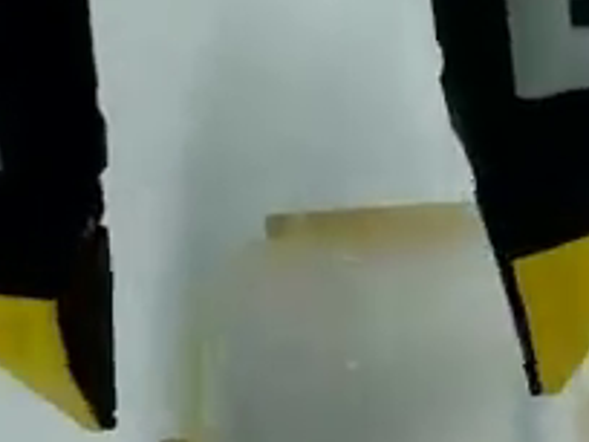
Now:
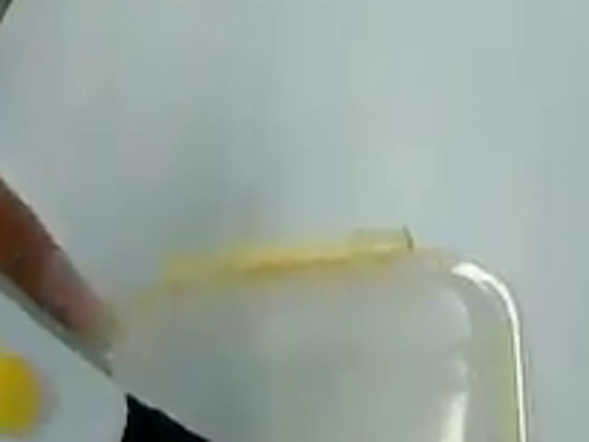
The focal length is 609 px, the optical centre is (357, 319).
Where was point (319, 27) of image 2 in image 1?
[298, 63]
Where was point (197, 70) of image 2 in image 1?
[179, 90]
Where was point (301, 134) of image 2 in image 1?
[292, 153]
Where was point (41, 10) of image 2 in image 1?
out of view
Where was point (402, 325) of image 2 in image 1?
[404, 317]
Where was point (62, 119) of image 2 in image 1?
hidden
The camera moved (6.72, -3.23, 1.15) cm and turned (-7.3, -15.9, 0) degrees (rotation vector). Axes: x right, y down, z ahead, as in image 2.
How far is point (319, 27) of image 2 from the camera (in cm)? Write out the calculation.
In image 1: (298, 63)
Lens distortion: too large to triangulate
Estimated depth ≈ 26.3 cm
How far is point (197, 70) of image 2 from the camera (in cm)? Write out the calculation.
In image 1: (179, 90)
Lens distortion: too large to triangulate
Estimated depth ≈ 27.5 cm
